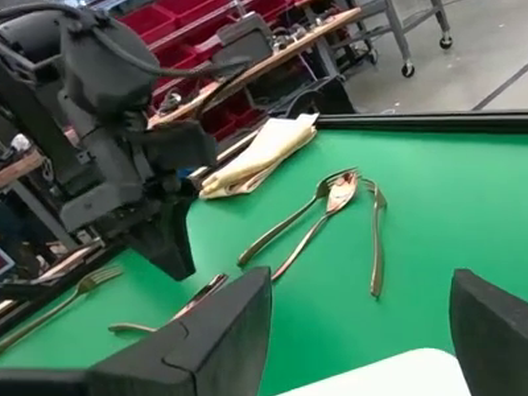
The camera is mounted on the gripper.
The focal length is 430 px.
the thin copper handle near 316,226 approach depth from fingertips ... 0.33 m.
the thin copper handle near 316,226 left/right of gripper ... Left.
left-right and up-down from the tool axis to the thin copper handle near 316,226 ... Left by 0.02 m, down by 0.12 m.
